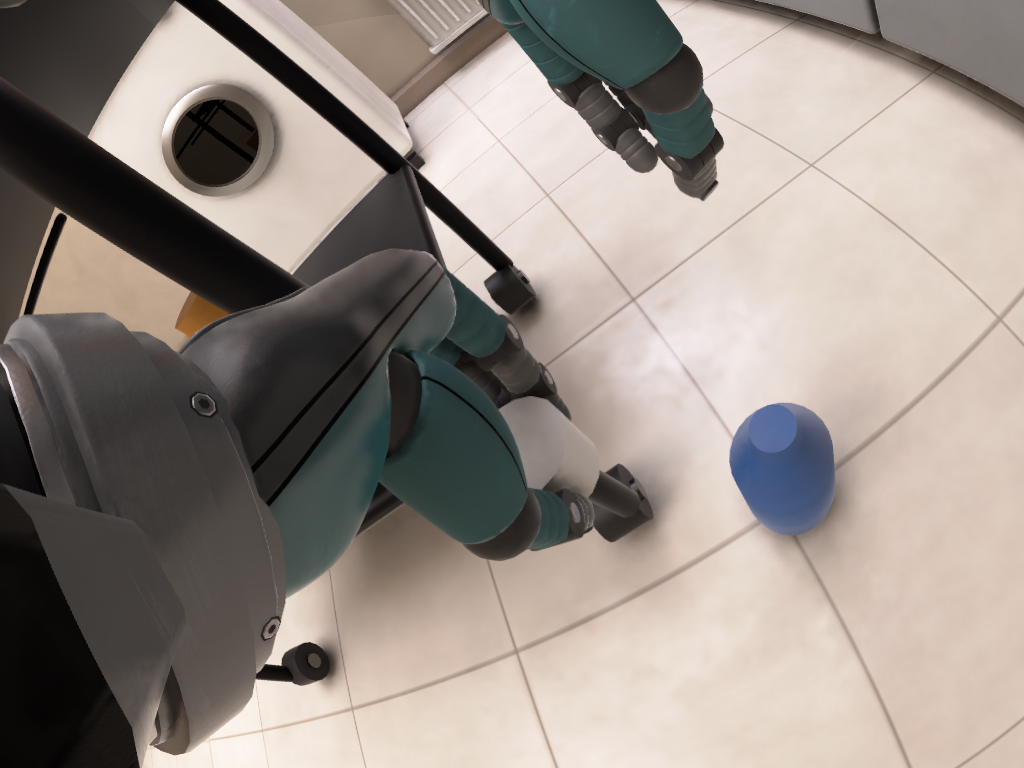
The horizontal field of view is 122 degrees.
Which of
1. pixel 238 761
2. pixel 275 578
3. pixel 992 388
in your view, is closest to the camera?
pixel 275 578

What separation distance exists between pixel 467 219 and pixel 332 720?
1.02m

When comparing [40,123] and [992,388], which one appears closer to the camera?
[40,123]

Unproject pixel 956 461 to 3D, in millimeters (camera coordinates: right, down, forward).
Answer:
(527, 92, 390)

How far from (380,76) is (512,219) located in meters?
1.52

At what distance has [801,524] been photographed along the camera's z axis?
42.2cm

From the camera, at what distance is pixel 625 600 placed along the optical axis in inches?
22.92

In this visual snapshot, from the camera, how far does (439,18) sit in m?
1.60

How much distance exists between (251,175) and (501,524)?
5.477ft

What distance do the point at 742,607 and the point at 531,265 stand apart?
0.75m

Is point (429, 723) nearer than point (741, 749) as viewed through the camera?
No

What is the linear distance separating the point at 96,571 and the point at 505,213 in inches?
46.74

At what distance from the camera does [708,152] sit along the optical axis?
130mm

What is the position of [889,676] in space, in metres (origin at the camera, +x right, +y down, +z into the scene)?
(0.419, 0.325, 0.343)

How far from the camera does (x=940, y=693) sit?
0.962ft

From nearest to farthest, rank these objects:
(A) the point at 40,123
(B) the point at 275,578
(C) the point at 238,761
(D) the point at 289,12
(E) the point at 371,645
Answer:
(B) the point at 275,578 < (A) the point at 40,123 < (E) the point at 371,645 < (C) the point at 238,761 < (D) the point at 289,12

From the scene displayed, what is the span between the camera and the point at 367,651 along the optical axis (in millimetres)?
800

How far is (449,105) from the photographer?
1.74 meters

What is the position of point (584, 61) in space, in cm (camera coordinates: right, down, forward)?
(1.8, -8.0, 9.9)

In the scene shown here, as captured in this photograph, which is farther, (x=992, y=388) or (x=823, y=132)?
(x=823, y=132)

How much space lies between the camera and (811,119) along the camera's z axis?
27.39 inches

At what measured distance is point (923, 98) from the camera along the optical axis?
549 mm

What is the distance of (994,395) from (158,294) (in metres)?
3.37
